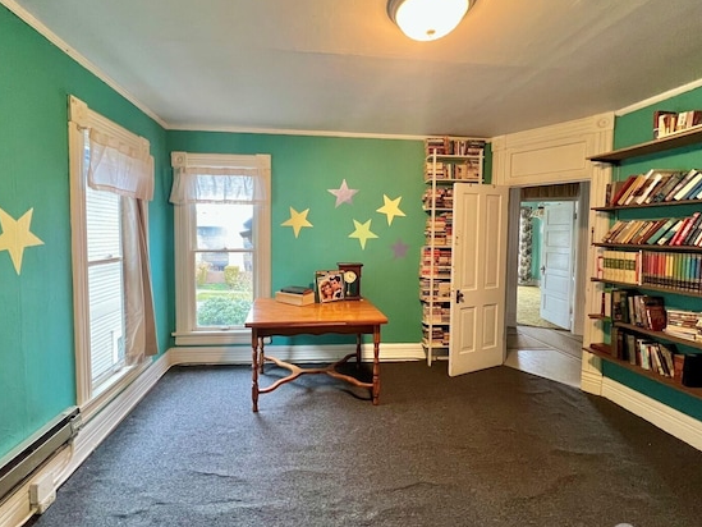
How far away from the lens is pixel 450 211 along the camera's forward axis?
3.72 m

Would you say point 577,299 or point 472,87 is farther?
point 577,299

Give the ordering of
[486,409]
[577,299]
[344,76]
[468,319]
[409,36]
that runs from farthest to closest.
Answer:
[577,299]
[468,319]
[486,409]
[344,76]
[409,36]

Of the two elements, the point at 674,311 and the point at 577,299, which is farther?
the point at 577,299

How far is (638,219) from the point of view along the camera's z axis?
9.05 ft

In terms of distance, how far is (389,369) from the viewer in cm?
360

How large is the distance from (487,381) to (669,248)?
70.3 inches

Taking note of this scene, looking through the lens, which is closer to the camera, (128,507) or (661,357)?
(128,507)

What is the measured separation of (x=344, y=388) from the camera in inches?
122

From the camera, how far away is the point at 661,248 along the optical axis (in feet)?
7.98

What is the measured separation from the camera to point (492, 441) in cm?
238

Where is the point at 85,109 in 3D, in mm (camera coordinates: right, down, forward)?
(-1603, -928, 1913)

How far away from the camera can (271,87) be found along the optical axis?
7.69 feet

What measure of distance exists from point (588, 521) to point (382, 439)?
1.12 metres

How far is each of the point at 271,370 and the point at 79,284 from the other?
6.34 feet

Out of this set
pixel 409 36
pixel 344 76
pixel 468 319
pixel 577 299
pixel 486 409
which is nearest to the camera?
pixel 409 36

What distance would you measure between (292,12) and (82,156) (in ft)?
4.92

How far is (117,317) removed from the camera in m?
2.51

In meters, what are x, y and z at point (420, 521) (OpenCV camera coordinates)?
(0.33, 1.24, 1.71)

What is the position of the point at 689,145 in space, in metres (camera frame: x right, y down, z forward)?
(2.29, -0.81, 2.39)

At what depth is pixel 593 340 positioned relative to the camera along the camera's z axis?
3125 millimetres

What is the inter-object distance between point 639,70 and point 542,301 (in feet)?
15.3

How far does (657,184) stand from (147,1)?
326 centimetres
